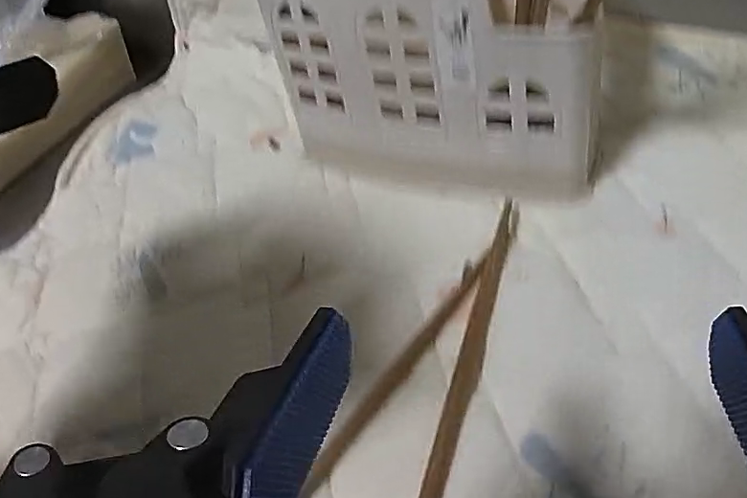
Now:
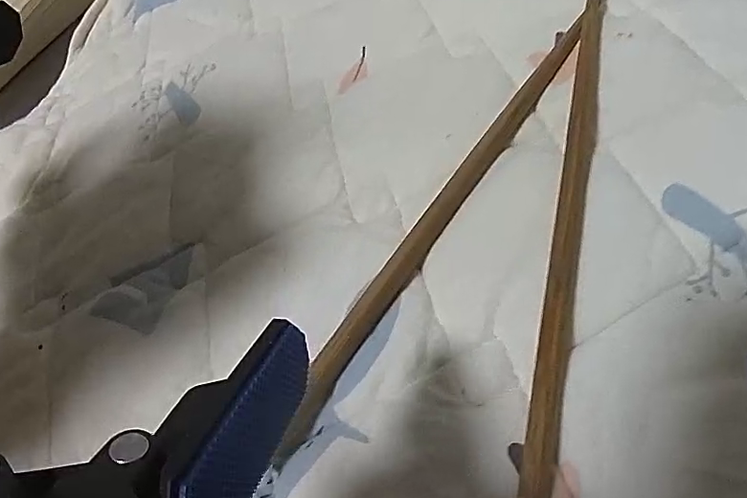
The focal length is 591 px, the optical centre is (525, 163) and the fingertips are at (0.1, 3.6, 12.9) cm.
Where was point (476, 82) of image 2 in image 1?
[393, 304]
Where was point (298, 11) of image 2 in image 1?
[254, 196]
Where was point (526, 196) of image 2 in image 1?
[412, 429]
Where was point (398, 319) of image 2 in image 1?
out of view
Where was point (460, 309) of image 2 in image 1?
out of view
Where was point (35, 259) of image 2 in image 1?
[30, 400]
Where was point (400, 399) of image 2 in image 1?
out of view
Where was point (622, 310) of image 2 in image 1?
out of view
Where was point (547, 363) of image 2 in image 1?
out of view
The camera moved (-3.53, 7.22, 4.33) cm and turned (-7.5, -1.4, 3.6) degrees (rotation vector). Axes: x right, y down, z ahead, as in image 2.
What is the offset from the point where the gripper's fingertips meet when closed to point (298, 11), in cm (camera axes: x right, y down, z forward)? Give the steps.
Match in image 1: (254, 196)
Lens distortion: too large to triangulate
Estimated depth ≈ 30.9 cm
Right of the camera ≈ -12.9 cm
Down from the camera ≈ -8.6 cm
From the fingertips = (right, down, depth) - fingertips = (-12.9, -8.6, 30.9) - (0.1, 3.6, 12.9) = (-13.0, -12.2, 18.0) cm
If I closed now, would that point be between the fingertips? no
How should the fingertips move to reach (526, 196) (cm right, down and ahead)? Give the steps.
Match in image 1: (412, 429)
Lens distortion: too large to triangulate
Estimated depth ≈ 19.8 cm
Right of the camera = (x - centre x) * depth / focal length = (526 - 525) * 19.8 / 591 = 0.0 cm
Down from the camera = (y - centre y) * depth / focal length = (196 - 163) * 19.8 / 591 = 1.1 cm
From the fingertips = (right, down, depth) - fingertips = (0.0, 1.1, 19.8) - (0.1, 3.6, 12.9) = (-0.1, -2.5, 6.9) cm
If I closed now, would that point be between the fingertips? no
